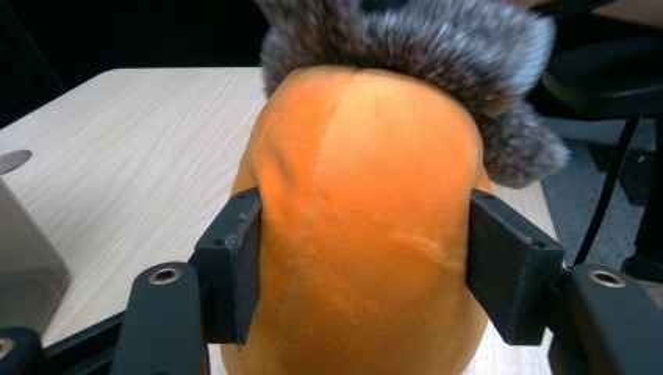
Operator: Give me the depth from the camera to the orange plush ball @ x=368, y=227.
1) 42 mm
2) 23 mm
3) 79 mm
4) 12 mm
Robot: 3) 79 mm
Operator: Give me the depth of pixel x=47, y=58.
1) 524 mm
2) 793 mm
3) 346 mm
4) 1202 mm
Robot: 4) 1202 mm
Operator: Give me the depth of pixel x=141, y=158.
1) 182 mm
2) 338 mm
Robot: 2) 338 mm
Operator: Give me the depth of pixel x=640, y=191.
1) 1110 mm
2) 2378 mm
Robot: 1) 1110 mm
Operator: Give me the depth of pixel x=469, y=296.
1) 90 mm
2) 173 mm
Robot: 1) 90 mm
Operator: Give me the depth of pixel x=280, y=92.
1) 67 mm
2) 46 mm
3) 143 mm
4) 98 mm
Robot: 4) 98 mm
